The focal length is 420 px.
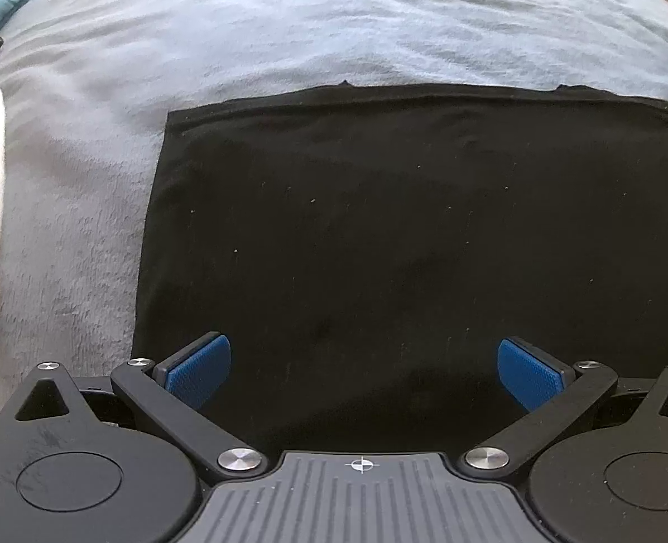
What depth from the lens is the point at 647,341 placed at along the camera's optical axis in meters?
0.165

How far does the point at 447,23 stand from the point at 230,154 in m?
0.274

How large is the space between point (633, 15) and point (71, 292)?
0.769m

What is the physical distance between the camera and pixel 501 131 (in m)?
0.244

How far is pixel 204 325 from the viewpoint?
0.178 metres

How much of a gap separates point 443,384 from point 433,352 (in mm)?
14

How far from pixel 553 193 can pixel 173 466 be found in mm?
231

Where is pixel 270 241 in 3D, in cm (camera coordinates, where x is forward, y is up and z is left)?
(20.0, 1.4, 3.1)

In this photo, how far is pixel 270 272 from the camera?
192mm

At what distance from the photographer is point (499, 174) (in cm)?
22.3

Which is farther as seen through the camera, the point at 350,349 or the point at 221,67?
the point at 221,67

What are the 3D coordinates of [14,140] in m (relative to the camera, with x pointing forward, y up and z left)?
(0.268, 0.103, 0.277)

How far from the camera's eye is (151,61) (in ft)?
1.038

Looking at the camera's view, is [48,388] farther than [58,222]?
No

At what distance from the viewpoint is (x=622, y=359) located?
0.162 m

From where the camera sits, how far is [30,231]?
21.6 centimetres

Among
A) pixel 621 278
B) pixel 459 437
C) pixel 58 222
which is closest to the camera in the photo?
pixel 459 437

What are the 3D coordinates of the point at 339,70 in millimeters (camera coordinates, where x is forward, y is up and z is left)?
(287, 150, -2)

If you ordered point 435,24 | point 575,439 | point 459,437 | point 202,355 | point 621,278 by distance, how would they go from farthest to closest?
point 435,24
point 621,278
point 459,437
point 202,355
point 575,439

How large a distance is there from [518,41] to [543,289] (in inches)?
11.43

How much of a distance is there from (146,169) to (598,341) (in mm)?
268

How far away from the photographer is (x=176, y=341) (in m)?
0.173

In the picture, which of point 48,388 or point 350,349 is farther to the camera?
point 350,349
